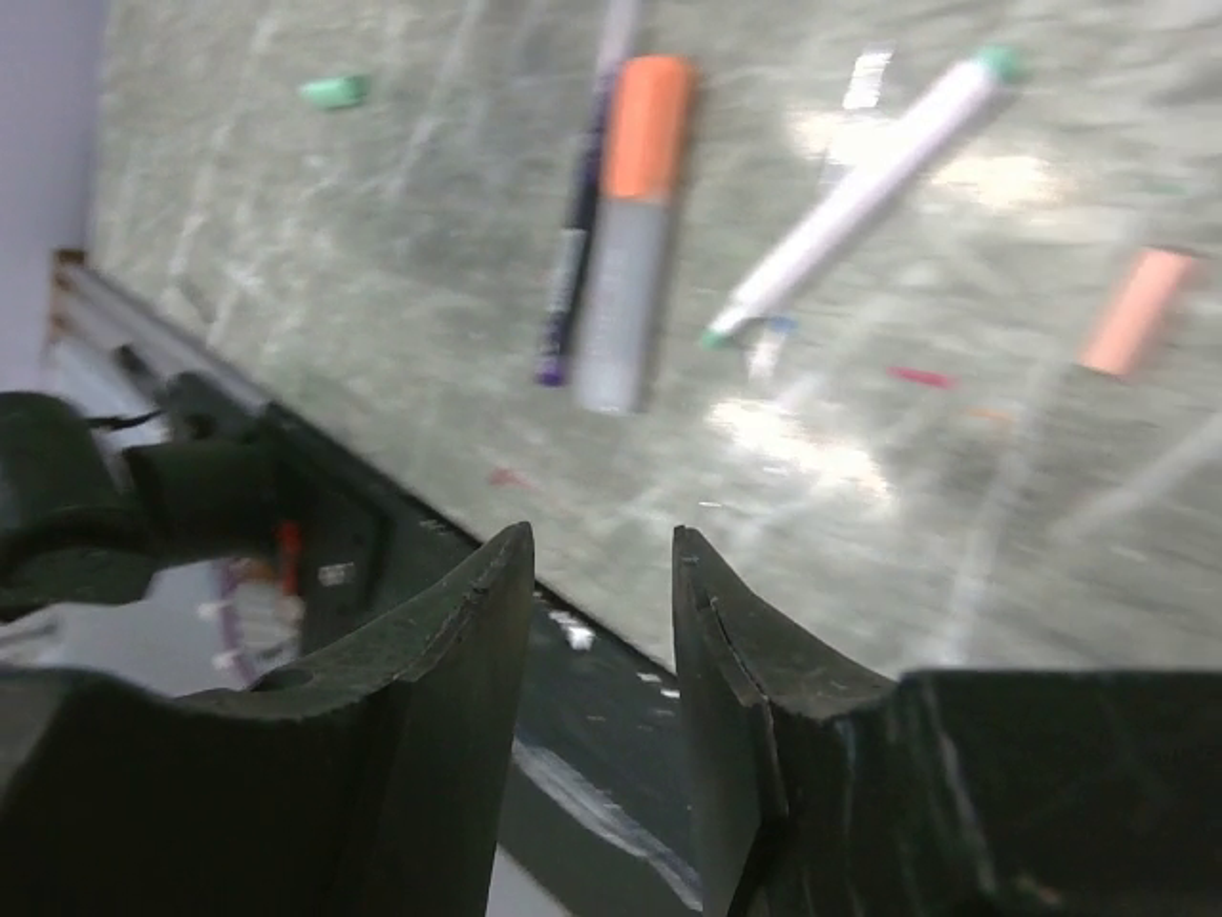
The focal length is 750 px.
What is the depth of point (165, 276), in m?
0.460
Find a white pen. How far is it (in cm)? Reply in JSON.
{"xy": [948, 106], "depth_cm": 19.6}
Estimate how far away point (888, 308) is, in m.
0.218
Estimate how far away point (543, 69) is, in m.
0.280
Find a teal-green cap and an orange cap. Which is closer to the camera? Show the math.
Teal-green cap: pixel (999, 58), depth ≈ 19.2 cm
Orange cap: pixel (655, 86), depth ≈ 23.6 cm
Depths: 19.2 < 23.6
Answer: teal-green cap
